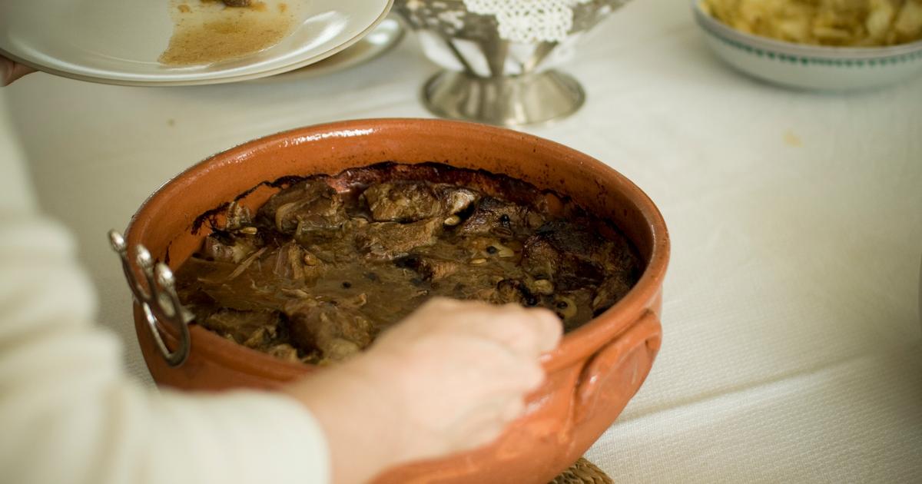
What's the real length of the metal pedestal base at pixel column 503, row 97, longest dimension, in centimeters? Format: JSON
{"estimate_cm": 12.5}
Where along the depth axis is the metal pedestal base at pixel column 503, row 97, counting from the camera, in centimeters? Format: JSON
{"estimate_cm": 93.6}
